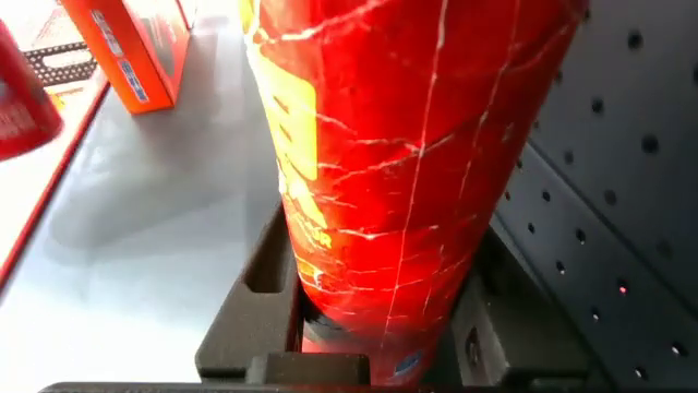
Need to know the nearer one: the spot at (652,369) or the spot at (88,154). -> spot at (652,369)
If you measured from the camera, would the spot at (224,145) or the spot at (596,352) be closer? -> spot at (596,352)
From this vantage point, how far off is the spot at (652,26)? Give it in cm. -> 10.3
Which is nearer to us in this shot, the spot at (617,312) or the spot at (163,70)? -> spot at (617,312)
distance from the spot at (88,154) to the spot at (652,369)? Give it in cm. -> 36.3
